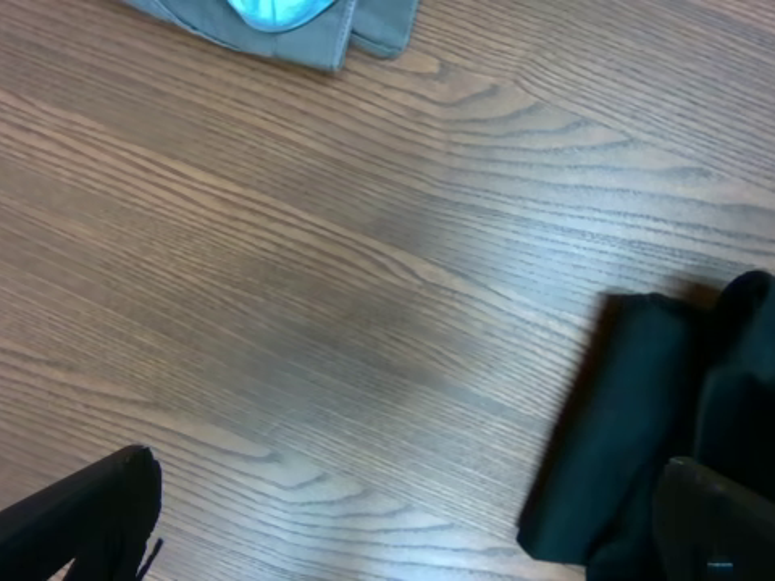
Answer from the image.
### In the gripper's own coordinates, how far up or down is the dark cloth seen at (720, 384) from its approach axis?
108 millimetres down

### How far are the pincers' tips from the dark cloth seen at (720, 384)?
271 millimetres

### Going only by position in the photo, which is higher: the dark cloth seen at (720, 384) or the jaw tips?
the dark cloth seen at (720, 384)

